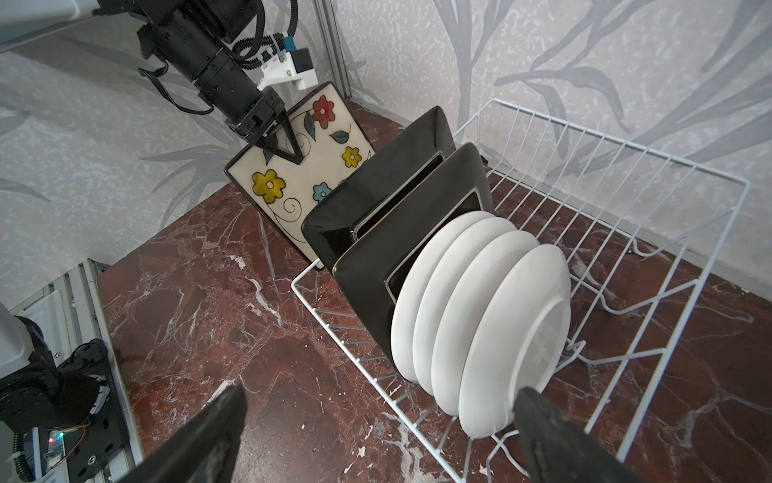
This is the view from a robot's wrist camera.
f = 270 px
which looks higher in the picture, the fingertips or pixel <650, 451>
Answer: the fingertips
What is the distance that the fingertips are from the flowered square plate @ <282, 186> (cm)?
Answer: 39.3 cm
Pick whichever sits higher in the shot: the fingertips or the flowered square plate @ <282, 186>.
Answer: the flowered square plate @ <282, 186>
